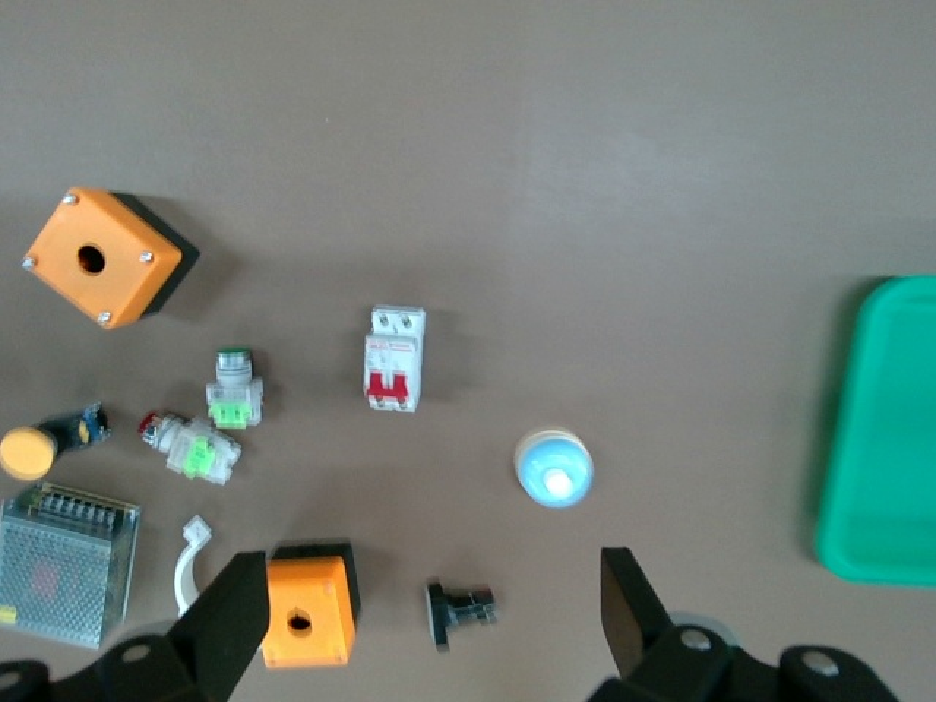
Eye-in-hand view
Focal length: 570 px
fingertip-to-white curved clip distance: 0.444 metres
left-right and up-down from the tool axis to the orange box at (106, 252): 0.253 metres left, 0.104 metres up
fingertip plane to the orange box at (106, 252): 0.261 metres
